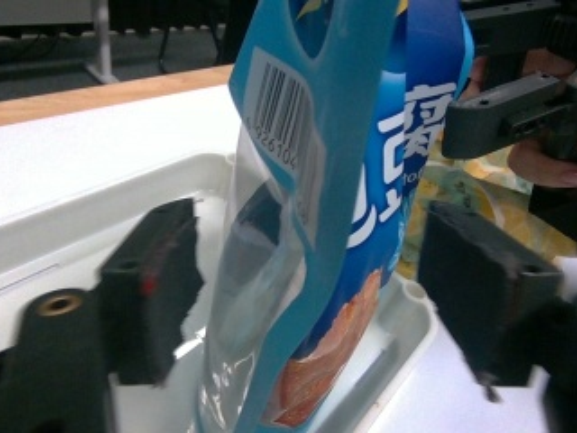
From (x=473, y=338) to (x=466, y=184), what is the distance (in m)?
0.192

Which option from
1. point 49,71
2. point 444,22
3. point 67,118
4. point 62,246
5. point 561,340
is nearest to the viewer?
point 561,340

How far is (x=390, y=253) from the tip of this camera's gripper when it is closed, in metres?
0.050

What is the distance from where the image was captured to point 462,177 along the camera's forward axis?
0.822 ft

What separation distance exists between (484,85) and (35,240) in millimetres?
268

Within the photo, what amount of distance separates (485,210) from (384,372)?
11.9cm

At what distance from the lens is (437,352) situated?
0.259 meters

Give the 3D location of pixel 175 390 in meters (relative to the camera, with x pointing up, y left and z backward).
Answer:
(-0.091, 0.059, -0.202)

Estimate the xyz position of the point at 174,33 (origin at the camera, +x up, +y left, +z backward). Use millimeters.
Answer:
(1106, 693, -2335)

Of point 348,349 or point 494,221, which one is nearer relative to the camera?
point 348,349

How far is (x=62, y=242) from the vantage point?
0.239 m

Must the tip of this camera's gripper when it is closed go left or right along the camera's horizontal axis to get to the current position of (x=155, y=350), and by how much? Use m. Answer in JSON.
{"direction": "left", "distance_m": 0.031}

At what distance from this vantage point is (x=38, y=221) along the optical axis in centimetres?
22.0

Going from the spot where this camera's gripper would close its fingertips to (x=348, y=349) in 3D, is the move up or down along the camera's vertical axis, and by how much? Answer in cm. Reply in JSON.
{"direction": "down", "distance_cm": 4.3}

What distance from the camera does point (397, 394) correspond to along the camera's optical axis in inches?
9.05

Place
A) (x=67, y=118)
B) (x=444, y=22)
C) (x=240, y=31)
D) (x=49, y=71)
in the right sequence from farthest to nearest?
(x=49, y=71)
(x=240, y=31)
(x=67, y=118)
(x=444, y=22)

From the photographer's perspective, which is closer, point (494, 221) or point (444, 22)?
point (444, 22)

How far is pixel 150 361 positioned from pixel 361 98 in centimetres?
6.2

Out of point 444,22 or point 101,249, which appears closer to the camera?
point 444,22

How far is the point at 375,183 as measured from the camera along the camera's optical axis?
127 millimetres

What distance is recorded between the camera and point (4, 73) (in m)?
1.558

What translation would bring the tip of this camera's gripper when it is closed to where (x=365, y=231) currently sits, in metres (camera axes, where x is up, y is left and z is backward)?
(0.003, -0.019, -0.015)

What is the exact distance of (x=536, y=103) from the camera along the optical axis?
149mm

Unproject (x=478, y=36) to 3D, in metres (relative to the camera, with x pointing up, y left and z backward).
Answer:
(0.086, -0.091, -0.191)

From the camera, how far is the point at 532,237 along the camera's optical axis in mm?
262

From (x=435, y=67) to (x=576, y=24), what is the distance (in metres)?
0.088

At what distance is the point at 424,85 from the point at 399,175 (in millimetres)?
43
